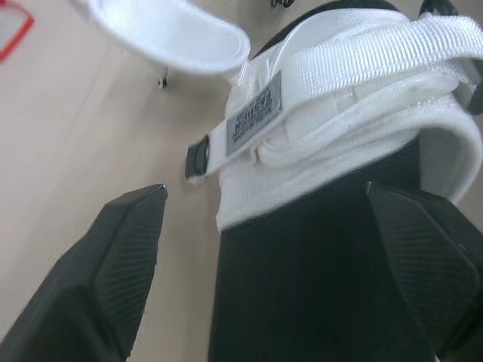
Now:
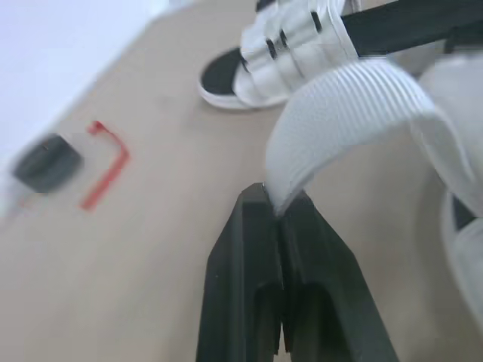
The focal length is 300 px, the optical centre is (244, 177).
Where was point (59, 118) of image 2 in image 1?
out of view
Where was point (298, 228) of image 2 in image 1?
on the gripper
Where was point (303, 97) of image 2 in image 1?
moved
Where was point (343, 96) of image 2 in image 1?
moved
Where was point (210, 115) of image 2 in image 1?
out of view
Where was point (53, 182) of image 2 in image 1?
out of view
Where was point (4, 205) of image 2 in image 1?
out of view
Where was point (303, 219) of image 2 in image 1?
on the gripper
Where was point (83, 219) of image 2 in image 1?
out of view
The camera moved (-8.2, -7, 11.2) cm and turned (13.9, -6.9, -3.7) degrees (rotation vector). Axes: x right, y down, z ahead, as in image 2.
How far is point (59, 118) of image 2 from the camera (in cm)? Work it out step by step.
Match in image 1: out of view, so can't triangulate
Depth: about 43.4 cm
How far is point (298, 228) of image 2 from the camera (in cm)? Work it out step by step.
Match in image 1: it moves with the camera, so can't triangulate
Depth: about 6.5 cm
